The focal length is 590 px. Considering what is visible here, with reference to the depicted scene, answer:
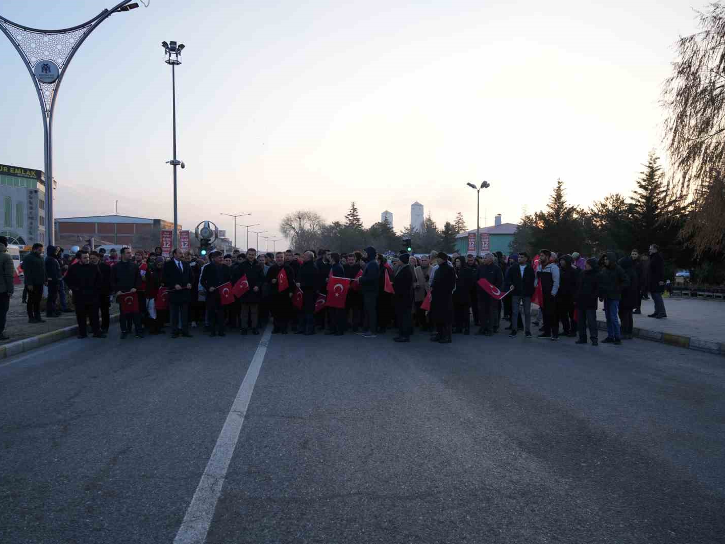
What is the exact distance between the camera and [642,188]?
3930 centimetres

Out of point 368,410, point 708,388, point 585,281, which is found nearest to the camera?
point 368,410

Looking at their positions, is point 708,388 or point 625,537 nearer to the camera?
point 625,537

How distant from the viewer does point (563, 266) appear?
546 inches

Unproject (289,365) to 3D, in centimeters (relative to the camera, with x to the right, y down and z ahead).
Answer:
(-117, 150, 947)

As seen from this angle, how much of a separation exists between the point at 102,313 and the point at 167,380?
6604 millimetres

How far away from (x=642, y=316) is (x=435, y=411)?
1374 centimetres

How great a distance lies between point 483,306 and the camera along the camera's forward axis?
14.6 metres

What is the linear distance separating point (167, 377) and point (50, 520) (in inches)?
188

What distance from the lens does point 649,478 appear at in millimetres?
4638

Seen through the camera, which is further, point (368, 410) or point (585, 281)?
point (585, 281)

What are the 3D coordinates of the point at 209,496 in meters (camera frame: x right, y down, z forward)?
(-1.07, 1.57, 4.12)

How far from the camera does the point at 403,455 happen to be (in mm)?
5048

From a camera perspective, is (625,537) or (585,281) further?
(585,281)

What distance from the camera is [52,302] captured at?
52.6 feet

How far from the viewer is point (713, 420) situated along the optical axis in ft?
21.5

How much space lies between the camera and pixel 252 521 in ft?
12.3

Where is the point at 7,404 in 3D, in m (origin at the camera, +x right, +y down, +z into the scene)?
(-4.16, 1.56, 6.89)

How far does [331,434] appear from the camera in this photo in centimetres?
564

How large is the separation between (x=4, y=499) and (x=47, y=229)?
14691 millimetres

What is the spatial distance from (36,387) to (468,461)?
6.03 metres

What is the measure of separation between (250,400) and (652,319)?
13844 mm

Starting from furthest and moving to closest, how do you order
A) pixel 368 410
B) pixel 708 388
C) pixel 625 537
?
pixel 708 388 → pixel 368 410 → pixel 625 537
